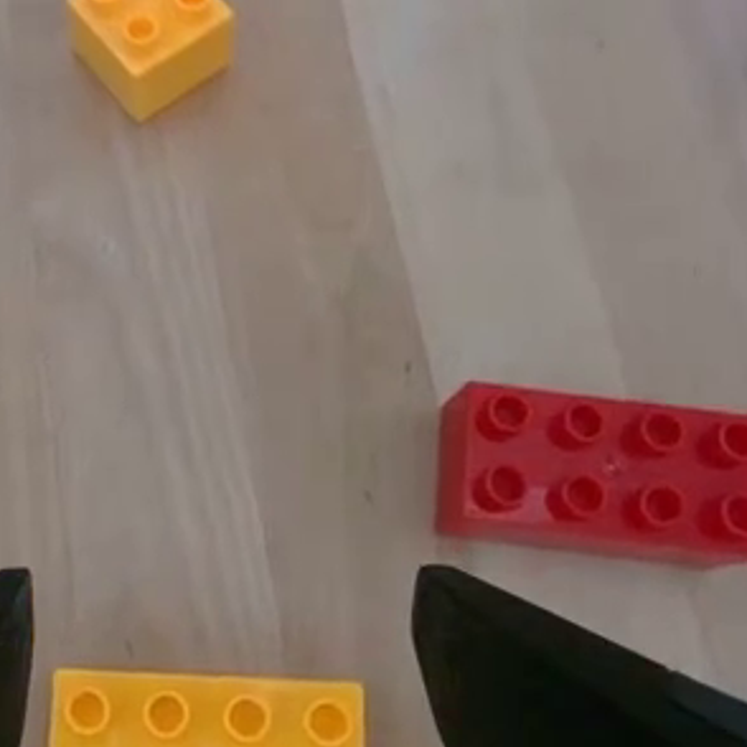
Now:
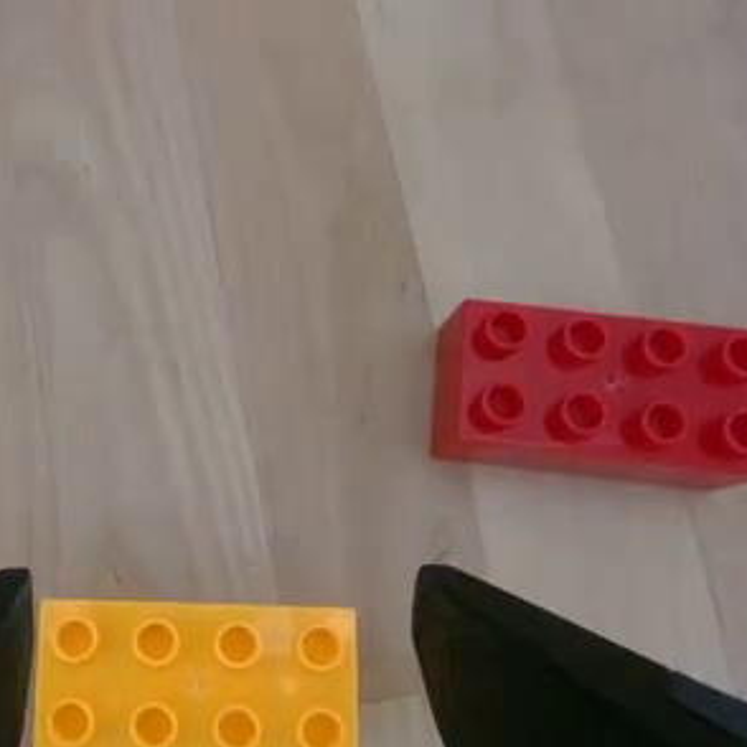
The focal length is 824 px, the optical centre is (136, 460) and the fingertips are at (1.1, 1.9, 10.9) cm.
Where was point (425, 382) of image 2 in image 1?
[430, 461]
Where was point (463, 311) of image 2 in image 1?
[467, 393]
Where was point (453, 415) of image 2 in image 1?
[457, 494]
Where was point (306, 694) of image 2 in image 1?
out of view
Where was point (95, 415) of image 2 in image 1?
[109, 488]
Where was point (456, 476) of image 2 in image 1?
[460, 554]
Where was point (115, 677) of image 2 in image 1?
out of view
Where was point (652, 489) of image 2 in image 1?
[651, 570]
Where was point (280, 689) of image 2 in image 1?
out of view
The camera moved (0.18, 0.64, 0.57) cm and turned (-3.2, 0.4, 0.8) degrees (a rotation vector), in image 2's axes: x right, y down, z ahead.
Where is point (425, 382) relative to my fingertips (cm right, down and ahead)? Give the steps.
In image 1: (430, 461)
Lens distortion: small
Without the rotation = (430, 461) rotated by (3.2, -0.4, -0.8) degrees = (424, 411)
Shift in y = 411 - 382 = 29 px
Pixels from centre = 411 - 460 = -49 px
Depth = (focal length * move down - pixels from centre * move ahead) / shift = (824 * 0.64 - (-49) * 0.57) / 29 = (527.36 - (-27.93)) / 29 = 555.29 / 29 = 19.1 cm
Right of the camera = (x - centre x) * depth / focal length = (425 - 136) * 19.1 / 824 = 6.7 cm
Down from the camera = (y - centre y) * depth / focal length = (382 - 460) * 19.1 / 824 = -1.8 cm
From the fingertips = (right, down, depth) - fingertips = (6.7, -1.8, 19.1) - (1.1, 1.9, 10.9) = (5.6, -3.7, 8.2) cm
Would closing now pinch that exact spot? no
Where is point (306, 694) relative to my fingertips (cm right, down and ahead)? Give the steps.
In image 1: out of view, so can't triangulate
Depth: about 15.8 cm
Right of the camera = (x - centre x) * depth / focal length = (306 - 136) * 15.8 / 824 = 3.3 cm
Down from the camera = (y - centre y) * depth / focal length = (694 - 460) * 15.8 / 824 = 4.5 cm
From the fingertips = (right, down, depth) - fingertips = (3.3, 4.5, 15.8) - (1.1, 1.9, 10.9) = (2.2, 2.6, 4.9) cm
Would closing now pinch that exact spot? no
